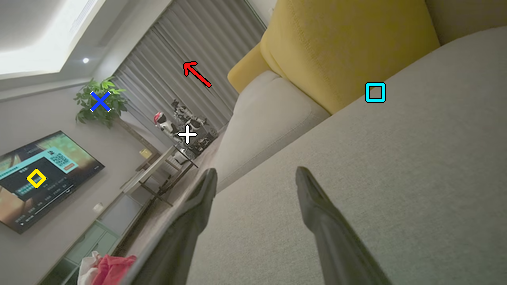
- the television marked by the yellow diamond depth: 2.02 m
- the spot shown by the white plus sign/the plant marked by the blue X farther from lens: the spot shown by the white plus sign
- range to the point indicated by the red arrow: 3.58 m
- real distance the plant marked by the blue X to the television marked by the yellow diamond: 1.50 m
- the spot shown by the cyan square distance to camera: 0.40 m
